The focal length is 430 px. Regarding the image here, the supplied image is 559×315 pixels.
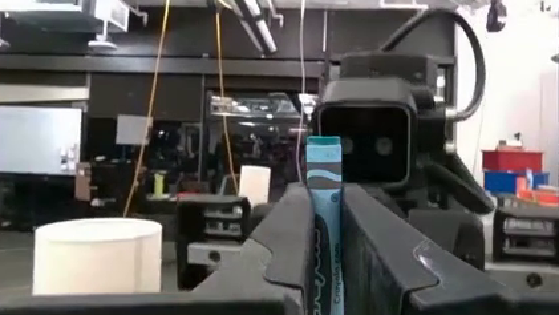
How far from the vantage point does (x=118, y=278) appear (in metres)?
0.504

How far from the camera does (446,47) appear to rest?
3.937m

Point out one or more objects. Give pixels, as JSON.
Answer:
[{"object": "upright blue crayon", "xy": [321, 237]}]

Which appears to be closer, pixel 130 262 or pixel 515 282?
pixel 515 282

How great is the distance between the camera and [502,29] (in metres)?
3.871

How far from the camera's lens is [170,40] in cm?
394.6

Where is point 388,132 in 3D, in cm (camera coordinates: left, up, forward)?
(-5.5, 1.3, 21.5)

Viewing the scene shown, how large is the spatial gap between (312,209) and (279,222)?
0.011 metres

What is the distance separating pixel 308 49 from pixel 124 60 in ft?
5.596

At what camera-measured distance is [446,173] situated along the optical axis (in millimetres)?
227

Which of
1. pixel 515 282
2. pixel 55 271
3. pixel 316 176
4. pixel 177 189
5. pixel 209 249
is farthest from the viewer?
pixel 177 189

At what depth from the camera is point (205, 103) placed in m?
3.854

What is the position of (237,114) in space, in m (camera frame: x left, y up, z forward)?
(0.374, 0.380, 3.812)

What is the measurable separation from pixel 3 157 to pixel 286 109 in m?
2.487

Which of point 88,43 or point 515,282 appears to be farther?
point 88,43

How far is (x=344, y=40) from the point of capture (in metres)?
4.035

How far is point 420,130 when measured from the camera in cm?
22.3
